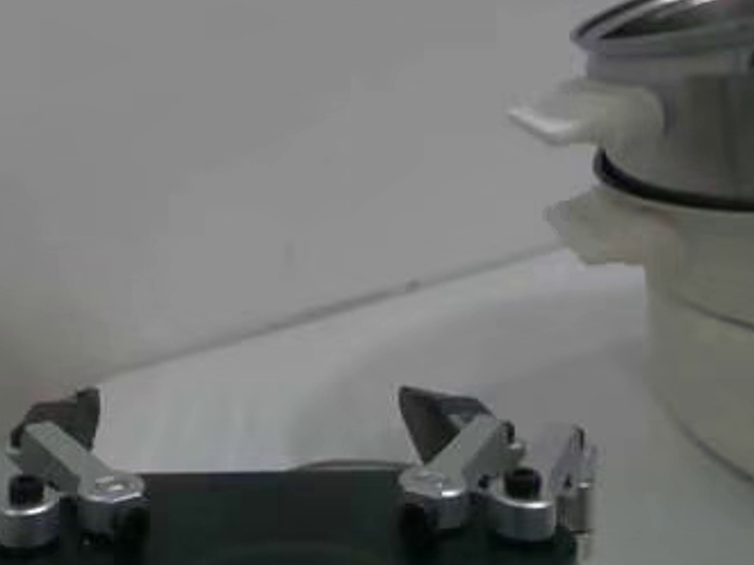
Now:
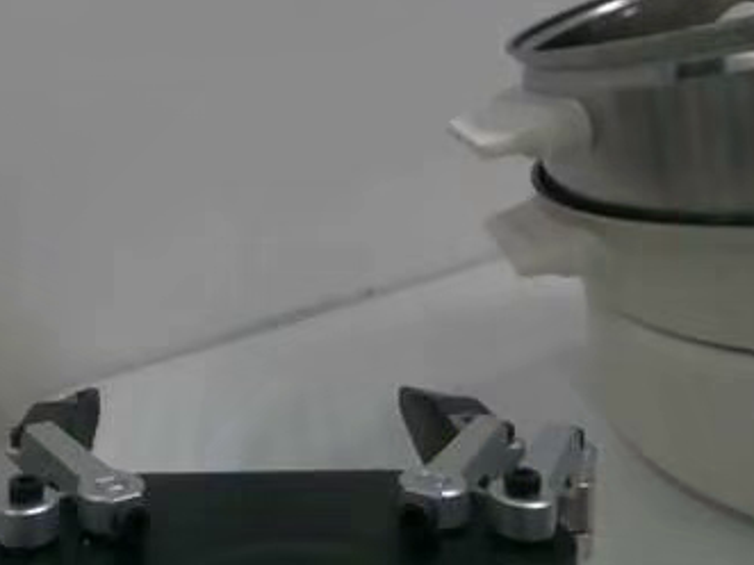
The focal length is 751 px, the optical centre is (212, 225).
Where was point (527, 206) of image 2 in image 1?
[590, 195]
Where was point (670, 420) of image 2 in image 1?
[736, 412]
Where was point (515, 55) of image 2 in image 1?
[581, 44]
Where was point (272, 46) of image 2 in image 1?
[321, 38]
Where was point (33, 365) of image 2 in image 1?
[79, 353]
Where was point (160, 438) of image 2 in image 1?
[208, 425]
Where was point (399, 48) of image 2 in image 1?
[450, 41]
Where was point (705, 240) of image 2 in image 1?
out of view
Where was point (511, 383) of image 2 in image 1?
[564, 376]
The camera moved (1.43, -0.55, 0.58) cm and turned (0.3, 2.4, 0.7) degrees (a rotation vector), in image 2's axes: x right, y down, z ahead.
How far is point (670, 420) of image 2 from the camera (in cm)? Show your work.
Match in image 1: (736, 412)
Lens distortion: too large to triangulate
Estimated depth ≈ 33.0 cm
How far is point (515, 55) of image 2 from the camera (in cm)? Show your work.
Match in image 1: (581, 44)
Lens distortion: small
Without the rotation = (581, 44) rotated by (-0.3, -2.4, -0.7) degrees = (540, 47)
Disparity in x = 540 - 515 = 25 px
Pixels from centre = 540 - 212 = 328 px
Depth = (focal length * move right - pixels from centre * move ahead) / disparity = (751 * 1.43 - 328 * 0.58) / 25 = (1073.93 - 190.24) / 25 = 883.69 / 25 = 35.3 cm
